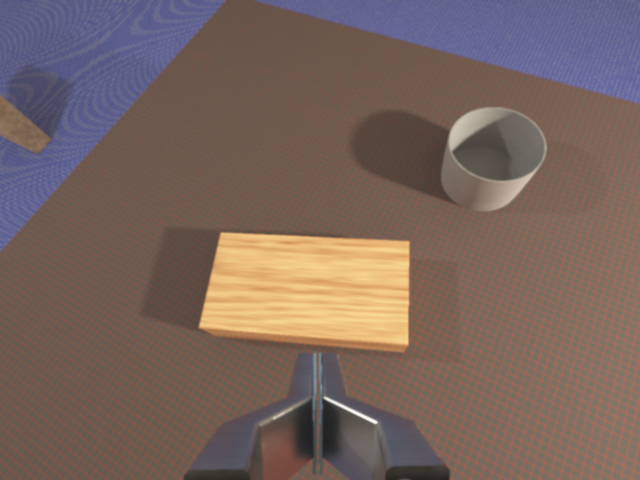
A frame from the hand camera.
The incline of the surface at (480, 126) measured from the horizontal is 87°.
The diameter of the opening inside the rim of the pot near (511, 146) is 11 centimetres.
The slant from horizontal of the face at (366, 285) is 0°.
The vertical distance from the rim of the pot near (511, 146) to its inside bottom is 7 centimetres.
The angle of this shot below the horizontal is 64°.
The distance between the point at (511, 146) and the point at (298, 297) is 34 centimetres.
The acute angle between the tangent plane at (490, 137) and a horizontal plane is 86°.
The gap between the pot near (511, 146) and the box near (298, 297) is 10 centimetres.
